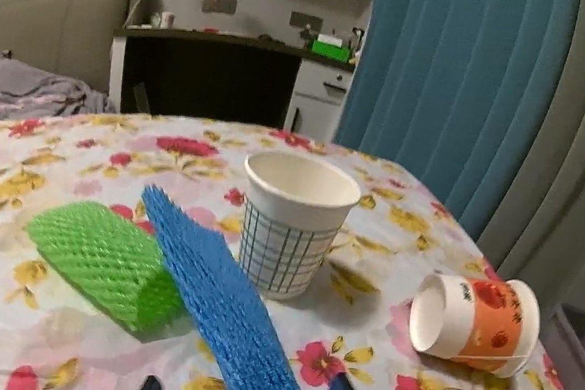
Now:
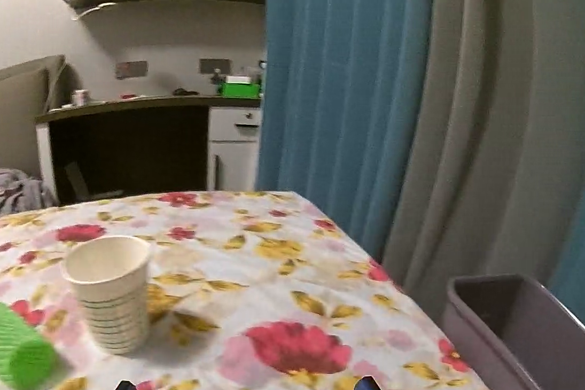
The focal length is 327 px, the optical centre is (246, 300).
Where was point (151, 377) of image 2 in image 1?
[323, 337]
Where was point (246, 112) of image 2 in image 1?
[336, 74]
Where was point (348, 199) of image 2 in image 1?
[440, 188]
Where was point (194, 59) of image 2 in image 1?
[286, 10]
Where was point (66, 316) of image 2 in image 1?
hidden
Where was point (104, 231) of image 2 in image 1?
[216, 150]
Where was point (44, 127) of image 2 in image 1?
[121, 41]
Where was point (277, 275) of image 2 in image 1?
[415, 249]
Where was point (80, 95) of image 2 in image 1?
[165, 18]
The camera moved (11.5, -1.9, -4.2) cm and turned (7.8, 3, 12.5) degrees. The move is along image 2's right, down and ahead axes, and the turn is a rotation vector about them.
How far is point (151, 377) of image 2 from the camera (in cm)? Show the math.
Same point in image 1: (323, 337)
Lens distortion: small
With the camera's turn undone = (323, 337) rotated by (-7.8, -3, -12.5) degrees = (318, 366)
Shift in x = 318 - 151 = 167 px
Pixels from centre = 318 - 246 = 72 px
Depth = (focal length * move right - pixels from centre * move ahead) / shift = (327 * 11.5 - 72 * (-4.2)) / 167 = (3760.5 - (-302.4)) / 167 = 4062.9 / 167 = 24.3 cm
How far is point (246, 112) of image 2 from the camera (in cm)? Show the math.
Same point in image 1: (336, 74)
Lens distortion: too large to triangulate
Estimated depth: about 116.8 cm
